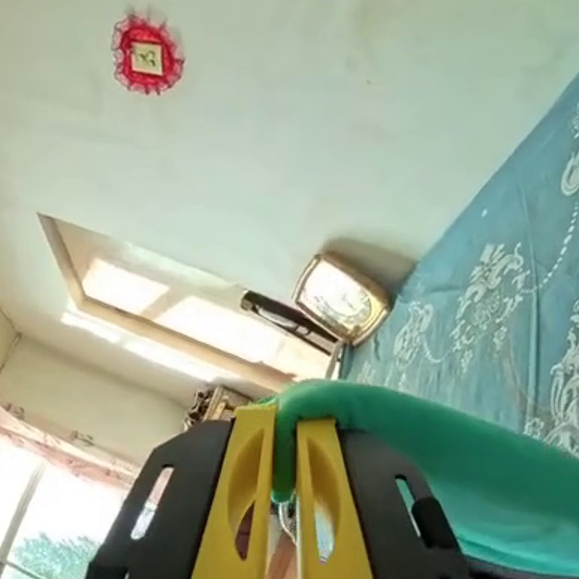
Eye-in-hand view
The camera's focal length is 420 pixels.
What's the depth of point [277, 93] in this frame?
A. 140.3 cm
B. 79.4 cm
A
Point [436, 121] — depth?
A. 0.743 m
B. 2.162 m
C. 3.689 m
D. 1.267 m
D
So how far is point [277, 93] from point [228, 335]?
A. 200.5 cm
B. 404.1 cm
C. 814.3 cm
A
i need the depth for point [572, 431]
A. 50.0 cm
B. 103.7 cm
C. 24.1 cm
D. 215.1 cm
A
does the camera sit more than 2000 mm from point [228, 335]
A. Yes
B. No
A
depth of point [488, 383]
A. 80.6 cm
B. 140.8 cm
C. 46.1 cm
A
